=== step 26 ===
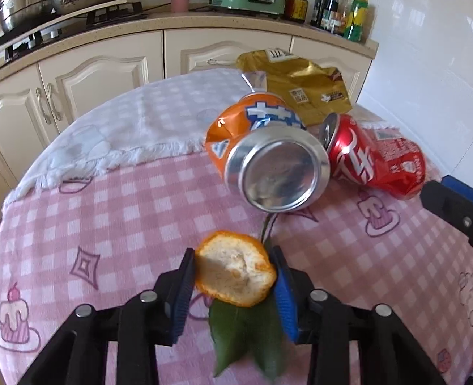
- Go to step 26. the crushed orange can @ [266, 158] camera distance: 0.12 meters
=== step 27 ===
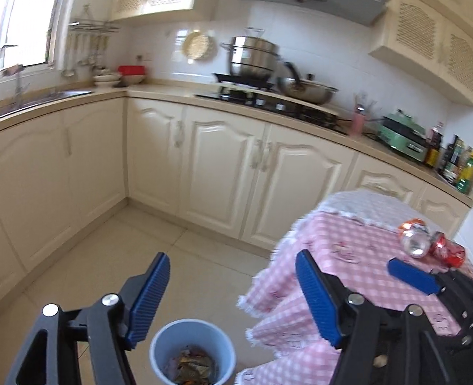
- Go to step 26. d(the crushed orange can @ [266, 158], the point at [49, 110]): 0.77 meters
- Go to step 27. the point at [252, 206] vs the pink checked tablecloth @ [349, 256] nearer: the pink checked tablecloth @ [349, 256]
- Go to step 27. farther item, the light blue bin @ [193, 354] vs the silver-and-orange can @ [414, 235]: the light blue bin
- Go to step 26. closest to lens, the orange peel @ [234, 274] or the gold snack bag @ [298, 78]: the orange peel
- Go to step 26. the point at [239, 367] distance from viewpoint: 0.09 meters
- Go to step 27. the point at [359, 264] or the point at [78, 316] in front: the point at [78, 316]
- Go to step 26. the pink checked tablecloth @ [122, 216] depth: 0.14 meters
